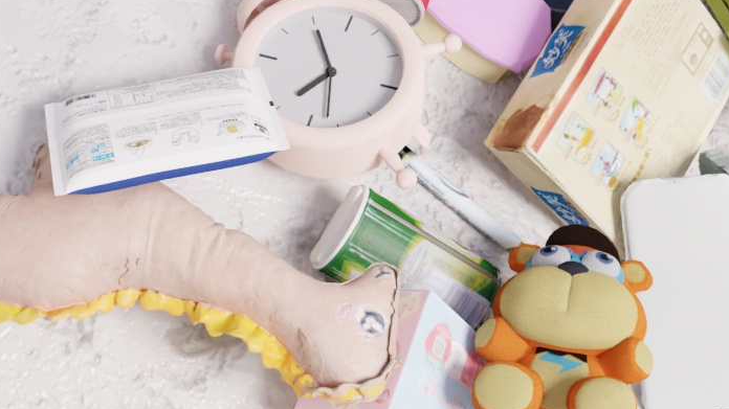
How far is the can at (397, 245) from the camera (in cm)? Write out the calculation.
Edges: (328, 221), (490, 314)
Physical size across the line of sight ≈ 13.1 cm
Apparent size = √((490 - 328)² + (314 - 221)²) = 187 px
Focal length ≈ 960 px
Distance = focal length × physical size / apparent size = 960 × 13.1 / 187 = 67.3 cm
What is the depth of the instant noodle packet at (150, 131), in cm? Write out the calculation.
Edges: (48, 152), (275, 110)
Physical size across the line of sight ≈ 14.1 cm
Apparent size = √((275 - 48)² + (152 - 110)²) = 231 px
Distance = focal length × physical size / apparent size = 960 × 14.1 / 231 = 58.6 cm
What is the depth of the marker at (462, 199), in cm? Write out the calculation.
Edges: (400, 154), (516, 247)
Physical size across the line of sight ≈ 11.5 cm
Apparent size = √((516 - 400)² + (247 - 154)²) = 149 px
Distance = focal length × physical size / apparent size = 960 × 11.5 / 149 = 74.1 cm
